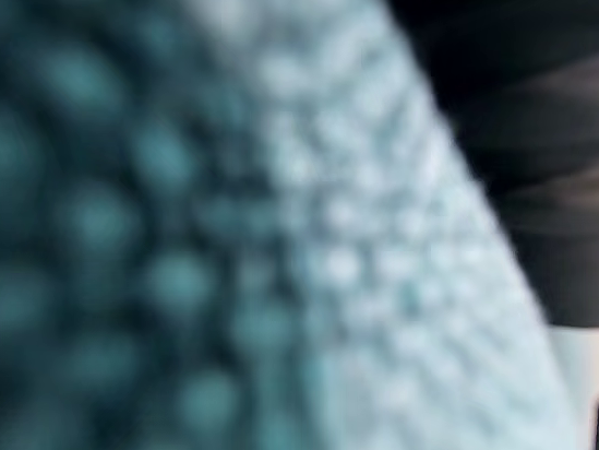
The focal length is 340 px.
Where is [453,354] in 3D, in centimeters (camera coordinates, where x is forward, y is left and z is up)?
(6.1, -2.8, -2.4)

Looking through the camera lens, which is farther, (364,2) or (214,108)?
(364,2)

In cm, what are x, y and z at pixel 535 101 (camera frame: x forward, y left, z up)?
(8.3, -5.5, 2.9)

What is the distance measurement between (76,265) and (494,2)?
90mm

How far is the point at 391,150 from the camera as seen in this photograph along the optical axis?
0.216ft

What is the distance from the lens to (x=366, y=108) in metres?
0.064

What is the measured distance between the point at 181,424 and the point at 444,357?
1.83 inches

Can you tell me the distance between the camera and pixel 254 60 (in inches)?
1.99

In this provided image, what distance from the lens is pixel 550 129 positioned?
85mm

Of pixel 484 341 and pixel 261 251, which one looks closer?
pixel 261 251

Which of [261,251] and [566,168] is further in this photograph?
[566,168]

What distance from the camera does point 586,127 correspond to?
8.3cm

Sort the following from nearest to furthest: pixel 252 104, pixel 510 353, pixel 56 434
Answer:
1. pixel 56 434
2. pixel 252 104
3. pixel 510 353

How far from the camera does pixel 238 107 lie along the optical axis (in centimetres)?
4.8

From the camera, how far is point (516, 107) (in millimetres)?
84

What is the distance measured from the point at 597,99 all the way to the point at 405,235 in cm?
5.9

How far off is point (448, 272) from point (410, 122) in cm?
3.2

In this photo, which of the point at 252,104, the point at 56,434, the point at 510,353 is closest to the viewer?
the point at 56,434

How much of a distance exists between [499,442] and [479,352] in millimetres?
16

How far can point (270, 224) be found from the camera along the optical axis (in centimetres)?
4.7

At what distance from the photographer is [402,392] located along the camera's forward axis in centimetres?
5.0

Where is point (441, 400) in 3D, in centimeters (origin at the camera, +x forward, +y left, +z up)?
(5.4, -2.3, -2.9)

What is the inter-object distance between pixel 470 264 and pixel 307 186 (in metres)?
0.046
